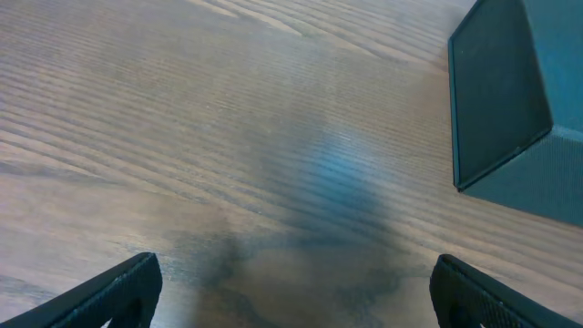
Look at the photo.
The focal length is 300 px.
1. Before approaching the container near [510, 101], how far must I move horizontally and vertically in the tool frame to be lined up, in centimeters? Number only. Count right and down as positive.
14.0, -2.6
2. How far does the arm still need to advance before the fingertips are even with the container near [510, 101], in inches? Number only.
4.6
